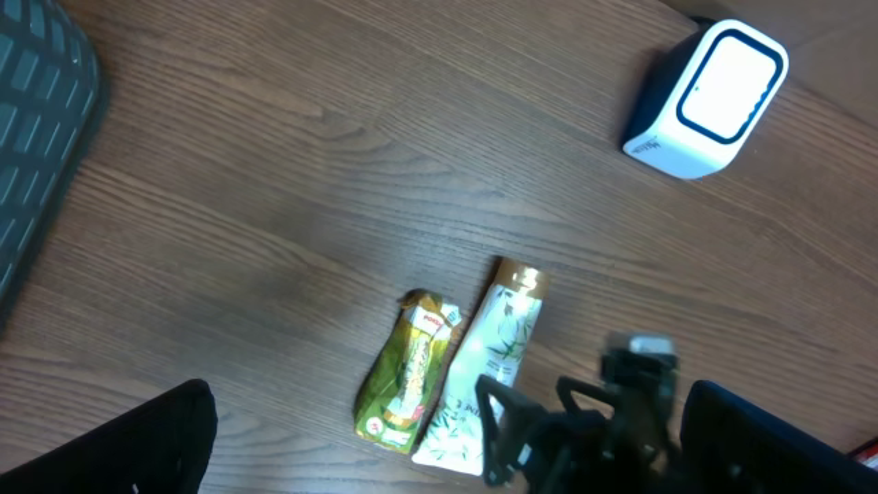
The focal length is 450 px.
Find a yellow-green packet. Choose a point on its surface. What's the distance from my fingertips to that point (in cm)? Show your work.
Where the fingertips would meet: pixel (437, 406), depth ~ 9.5 cm
Yellow-green packet: pixel (398, 386), depth ~ 37.9 cm
Ahead = object depth - fingertip depth = 37.9 - 9.5 = 28.4 cm
Right of the fingertips ~ -3.6 cm
Down from the fingertips ~ 8.3 cm
Distance = sqrt(ahead**2 + right**2 + down**2) = sqrt(28.4**2 + (-3.6)**2 + 8.3**2) = 29.8 cm
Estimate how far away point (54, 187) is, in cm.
33.9
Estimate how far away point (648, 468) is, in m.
0.267
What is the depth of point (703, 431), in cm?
7.9
